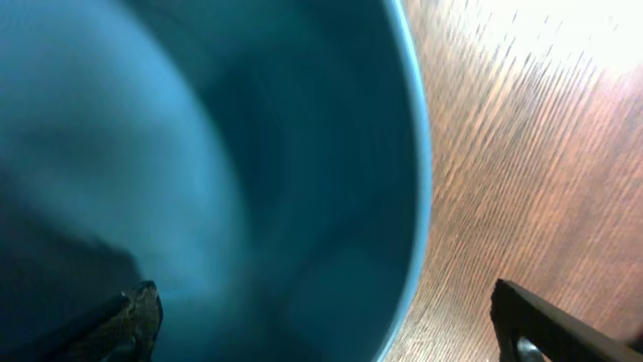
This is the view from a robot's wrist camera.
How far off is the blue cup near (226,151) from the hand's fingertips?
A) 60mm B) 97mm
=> A
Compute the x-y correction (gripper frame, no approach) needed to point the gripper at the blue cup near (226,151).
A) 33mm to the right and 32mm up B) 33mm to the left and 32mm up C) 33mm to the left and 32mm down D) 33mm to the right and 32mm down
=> B
